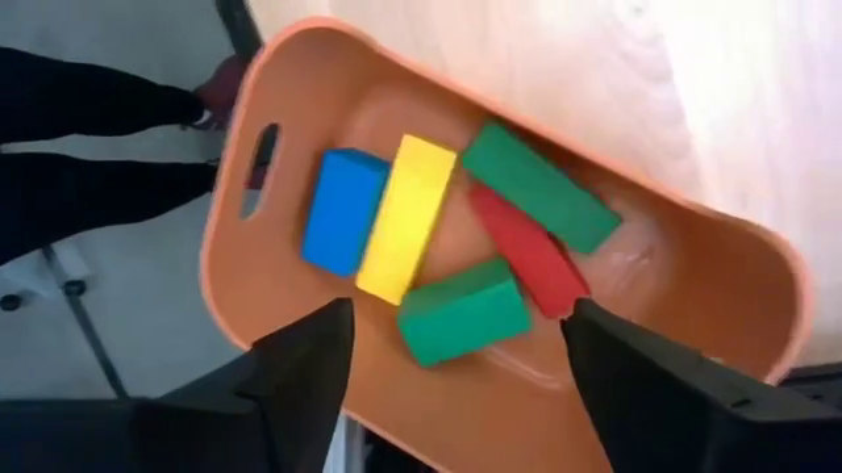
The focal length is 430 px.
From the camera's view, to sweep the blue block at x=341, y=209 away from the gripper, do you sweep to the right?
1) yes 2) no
2
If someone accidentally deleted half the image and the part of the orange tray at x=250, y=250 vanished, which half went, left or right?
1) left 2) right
1
